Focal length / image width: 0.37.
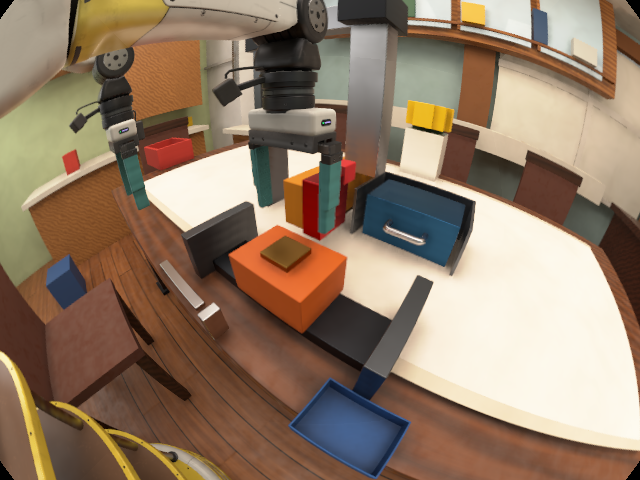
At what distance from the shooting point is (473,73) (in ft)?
5.084

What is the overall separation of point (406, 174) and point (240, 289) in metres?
0.903

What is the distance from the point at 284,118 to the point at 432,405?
439 mm

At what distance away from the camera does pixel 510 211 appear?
783 millimetres

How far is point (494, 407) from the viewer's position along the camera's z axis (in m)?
0.225

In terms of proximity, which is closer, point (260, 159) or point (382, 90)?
point (260, 159)

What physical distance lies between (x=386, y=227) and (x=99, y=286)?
4.038ft

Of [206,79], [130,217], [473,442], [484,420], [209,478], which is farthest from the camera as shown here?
[206,79]

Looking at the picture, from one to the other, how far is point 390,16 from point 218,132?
3.181m

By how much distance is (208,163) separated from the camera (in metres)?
1.137

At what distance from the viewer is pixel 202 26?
97 millimetres

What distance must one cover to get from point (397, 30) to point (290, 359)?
64.4 cm

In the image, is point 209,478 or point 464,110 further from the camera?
point 464,110

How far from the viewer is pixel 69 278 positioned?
1037 millimetres

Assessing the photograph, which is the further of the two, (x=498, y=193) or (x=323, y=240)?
(x=498, y=193)

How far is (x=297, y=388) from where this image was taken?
0.973 ft

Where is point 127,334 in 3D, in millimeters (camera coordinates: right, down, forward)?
(-686, 337, 588)

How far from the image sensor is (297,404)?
0.275m

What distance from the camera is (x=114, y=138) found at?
243 mm

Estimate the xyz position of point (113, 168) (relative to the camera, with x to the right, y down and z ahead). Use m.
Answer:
(-1.977, -0.685, 1.553)

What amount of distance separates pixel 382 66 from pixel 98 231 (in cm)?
266.2

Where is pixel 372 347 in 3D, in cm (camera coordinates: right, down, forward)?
(8.0, 16.4, 32.6)

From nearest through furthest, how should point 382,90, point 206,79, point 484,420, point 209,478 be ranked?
point 484,420 < point 382,90 < point 209,478 < point 206,79
